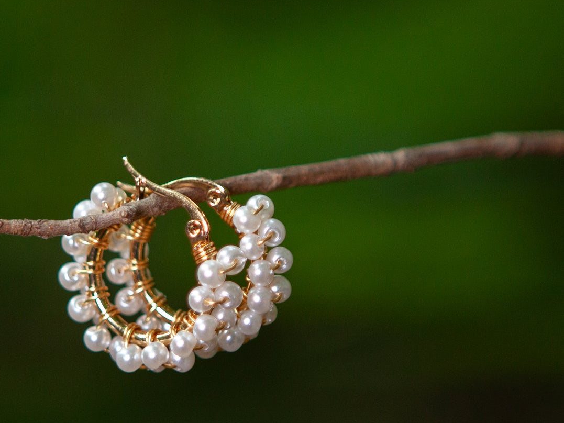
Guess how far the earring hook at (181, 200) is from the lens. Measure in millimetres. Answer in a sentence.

The earring hook at (181, 200) sits about 143 millimetres away.

